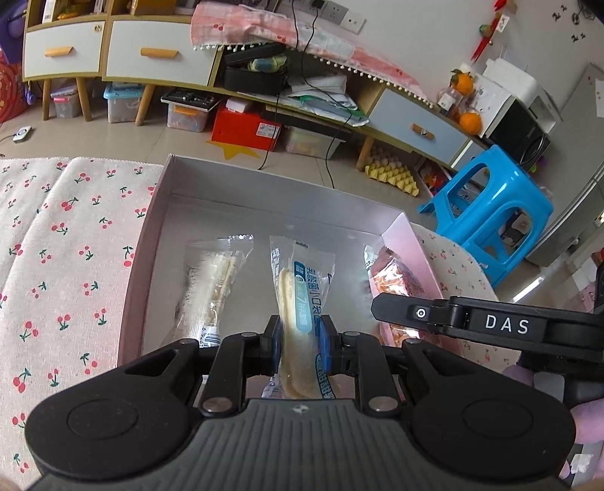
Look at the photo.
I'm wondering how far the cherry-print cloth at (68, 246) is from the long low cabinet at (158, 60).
779 mm.
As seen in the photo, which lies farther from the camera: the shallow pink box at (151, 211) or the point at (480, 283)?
The point at (480, 283).
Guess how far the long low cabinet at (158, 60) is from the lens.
619 mm.
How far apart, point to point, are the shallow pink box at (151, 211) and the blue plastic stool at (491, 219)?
943 mm.
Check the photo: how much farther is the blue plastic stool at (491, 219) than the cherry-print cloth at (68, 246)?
592 mm.
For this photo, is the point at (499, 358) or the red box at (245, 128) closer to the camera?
The point at (499, 358).
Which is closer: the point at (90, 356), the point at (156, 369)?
The point at (156, 369).
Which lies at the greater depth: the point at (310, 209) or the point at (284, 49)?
The point at (284, 49).
